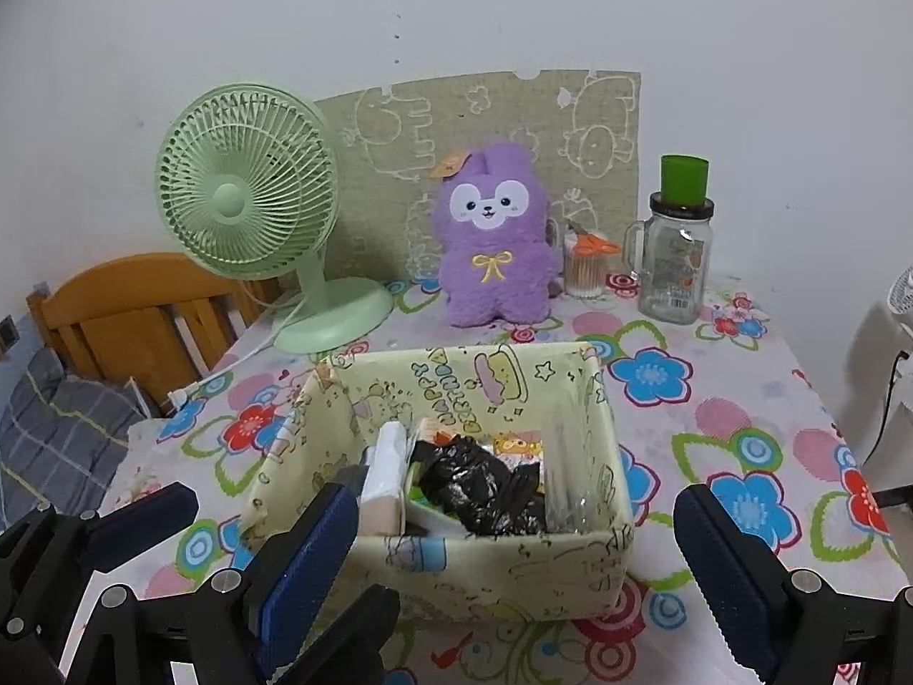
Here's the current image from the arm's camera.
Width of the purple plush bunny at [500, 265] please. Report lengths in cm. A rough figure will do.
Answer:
Roughly 12 cm.
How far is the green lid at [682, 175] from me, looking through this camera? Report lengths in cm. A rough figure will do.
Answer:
Roughly 40 cm.
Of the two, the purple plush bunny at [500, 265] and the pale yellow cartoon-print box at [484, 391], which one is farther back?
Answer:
The purple plush bunny.
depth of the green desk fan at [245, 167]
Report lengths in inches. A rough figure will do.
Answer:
Roughly 13 in.
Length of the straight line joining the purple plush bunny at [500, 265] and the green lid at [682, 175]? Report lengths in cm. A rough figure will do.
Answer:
Roughly 22 cm.
